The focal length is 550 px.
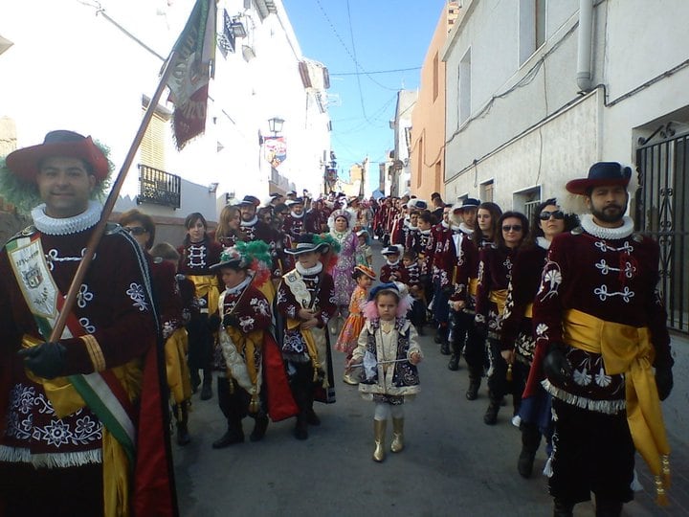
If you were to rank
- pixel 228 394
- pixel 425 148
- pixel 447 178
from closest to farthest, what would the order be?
pixel 228 394, pixel 447 178, pixel 425 148

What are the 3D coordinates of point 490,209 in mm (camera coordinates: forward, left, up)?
(5328, -1425, 481)

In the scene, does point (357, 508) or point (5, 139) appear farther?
point (5, 139)

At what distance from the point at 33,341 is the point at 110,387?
37 cm

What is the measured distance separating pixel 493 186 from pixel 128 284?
31.3 feet

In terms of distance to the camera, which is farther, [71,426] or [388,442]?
[388,442]

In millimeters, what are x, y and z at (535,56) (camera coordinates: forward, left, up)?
(8242, -2884, 3057)

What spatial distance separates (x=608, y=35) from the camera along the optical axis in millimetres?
5875

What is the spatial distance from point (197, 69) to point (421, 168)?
72.5ft

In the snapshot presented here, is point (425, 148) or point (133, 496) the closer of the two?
point (133, 496)

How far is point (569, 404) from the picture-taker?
3.04 metres

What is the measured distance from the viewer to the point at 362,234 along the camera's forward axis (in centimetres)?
909

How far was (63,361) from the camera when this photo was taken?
6.69 feet

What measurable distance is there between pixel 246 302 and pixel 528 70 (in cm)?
637

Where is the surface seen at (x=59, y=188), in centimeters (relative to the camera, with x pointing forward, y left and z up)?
(231, 120, 30)

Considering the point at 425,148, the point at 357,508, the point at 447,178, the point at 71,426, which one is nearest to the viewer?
the point at 71,426

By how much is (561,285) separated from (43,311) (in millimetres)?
2578

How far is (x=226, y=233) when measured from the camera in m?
7.06

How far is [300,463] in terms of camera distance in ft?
13.8

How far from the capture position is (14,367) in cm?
229

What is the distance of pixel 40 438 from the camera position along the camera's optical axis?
2.25 metres

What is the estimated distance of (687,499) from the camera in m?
3.60

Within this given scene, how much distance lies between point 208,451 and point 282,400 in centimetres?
73
